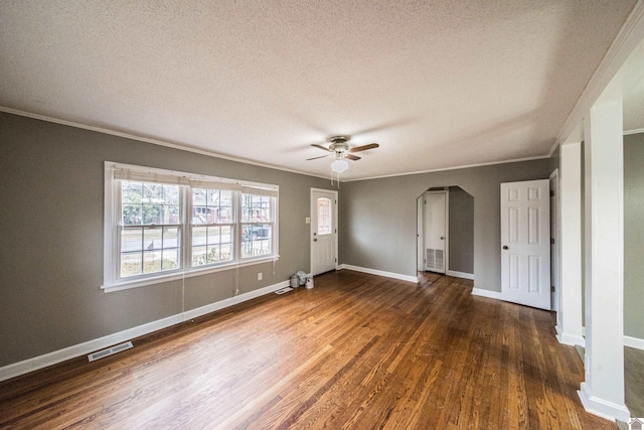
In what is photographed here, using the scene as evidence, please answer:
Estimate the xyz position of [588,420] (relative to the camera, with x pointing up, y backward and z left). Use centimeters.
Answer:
(-149, -163, -193)

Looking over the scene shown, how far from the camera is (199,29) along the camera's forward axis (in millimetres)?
1163

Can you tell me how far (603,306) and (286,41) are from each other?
2.88m

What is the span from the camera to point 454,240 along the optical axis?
18.0 ft

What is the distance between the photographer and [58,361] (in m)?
2.26

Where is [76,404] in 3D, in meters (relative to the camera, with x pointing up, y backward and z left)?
(-1.49, -1.76, 1.93)

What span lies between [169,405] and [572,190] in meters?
4.41

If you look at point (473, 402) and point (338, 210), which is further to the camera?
point (338, 210)

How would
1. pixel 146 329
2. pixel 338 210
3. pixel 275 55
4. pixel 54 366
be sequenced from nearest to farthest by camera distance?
pixel 275 55 < pixel 54 366 < pixel 146 329 < pixel 338 210

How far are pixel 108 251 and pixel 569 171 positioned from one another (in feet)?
17.3

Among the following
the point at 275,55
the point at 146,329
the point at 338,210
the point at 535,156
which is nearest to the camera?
the point at 275,55

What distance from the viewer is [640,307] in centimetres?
246

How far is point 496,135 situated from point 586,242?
4.80 feet

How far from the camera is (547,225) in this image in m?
3.40

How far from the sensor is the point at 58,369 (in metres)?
2.17

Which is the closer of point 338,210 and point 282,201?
point 282,201

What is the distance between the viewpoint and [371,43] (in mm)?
1246

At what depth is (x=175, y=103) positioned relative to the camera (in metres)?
1.94

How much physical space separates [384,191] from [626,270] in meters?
3.61

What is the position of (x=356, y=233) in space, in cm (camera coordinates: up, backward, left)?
(-47, -585, -91)

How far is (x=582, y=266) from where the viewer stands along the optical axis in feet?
8.45

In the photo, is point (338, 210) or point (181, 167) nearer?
point (181, 167)

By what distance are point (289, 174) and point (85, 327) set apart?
359 centimetres
